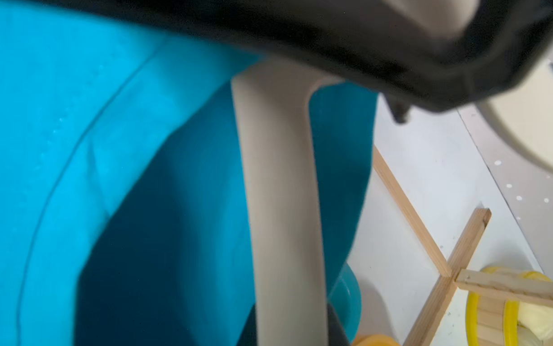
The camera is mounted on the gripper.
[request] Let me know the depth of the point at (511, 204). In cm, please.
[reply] Approximately 59.0 centimeters.
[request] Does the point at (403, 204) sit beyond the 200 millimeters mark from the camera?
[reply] Yes.
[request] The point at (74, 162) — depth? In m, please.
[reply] Approximately 0.064 meters.
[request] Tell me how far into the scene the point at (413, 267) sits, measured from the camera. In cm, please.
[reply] Approximately 42.8 centimeters.
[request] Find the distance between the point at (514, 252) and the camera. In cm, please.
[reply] Approximately 54.6 centimeters.
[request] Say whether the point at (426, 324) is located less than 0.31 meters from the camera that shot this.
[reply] No.
